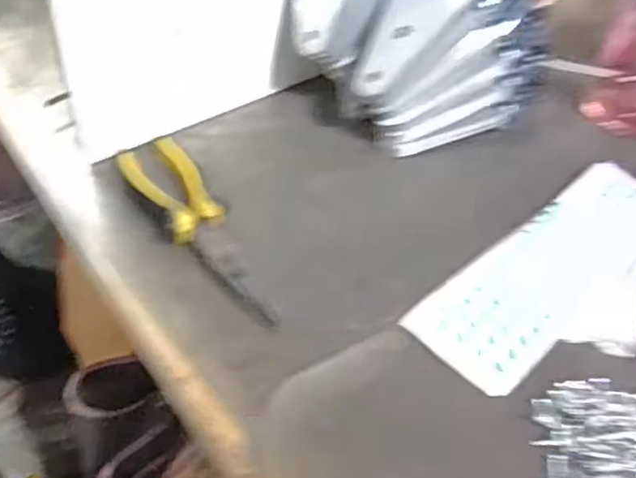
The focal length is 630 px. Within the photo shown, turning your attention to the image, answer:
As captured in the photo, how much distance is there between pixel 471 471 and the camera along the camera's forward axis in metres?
0.353

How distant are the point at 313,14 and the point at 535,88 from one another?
193 mm

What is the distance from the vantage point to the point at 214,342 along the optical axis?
38.7 cm

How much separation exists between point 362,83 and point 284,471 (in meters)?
0.295

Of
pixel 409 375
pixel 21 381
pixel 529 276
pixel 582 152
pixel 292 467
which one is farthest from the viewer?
pixel 21 381

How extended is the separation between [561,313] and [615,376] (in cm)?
4.4

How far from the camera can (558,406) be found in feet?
1.257

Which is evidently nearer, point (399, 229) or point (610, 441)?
point (610, 441)

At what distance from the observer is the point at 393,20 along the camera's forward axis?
0.489 m

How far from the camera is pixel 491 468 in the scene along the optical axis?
35.5 cm

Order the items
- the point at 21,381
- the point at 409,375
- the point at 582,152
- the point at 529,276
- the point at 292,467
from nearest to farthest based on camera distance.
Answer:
1. the point at 292,467
2. the point at 409,375
3. the point at 529,276
4. the point at 582,152
5. the point at 21,381

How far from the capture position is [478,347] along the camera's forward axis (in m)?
0.404

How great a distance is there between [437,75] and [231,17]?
0.170 metres

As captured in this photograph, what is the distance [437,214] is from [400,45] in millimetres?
127

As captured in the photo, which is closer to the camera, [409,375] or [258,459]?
[258,459]

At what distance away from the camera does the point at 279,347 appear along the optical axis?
0.388 m

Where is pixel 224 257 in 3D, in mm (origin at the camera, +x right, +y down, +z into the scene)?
(-65, 13, 430)

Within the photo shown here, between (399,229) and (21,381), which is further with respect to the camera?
(21,381)

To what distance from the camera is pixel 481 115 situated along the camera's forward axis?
0.545 meters

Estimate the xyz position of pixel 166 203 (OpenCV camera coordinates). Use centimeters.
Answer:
(-11.0, -2.6, 44.4)

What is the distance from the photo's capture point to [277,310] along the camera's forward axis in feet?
1.341

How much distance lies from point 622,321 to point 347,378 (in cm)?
17.2

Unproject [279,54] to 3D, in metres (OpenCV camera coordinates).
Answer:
(-0.036, -0.165, 0.566)
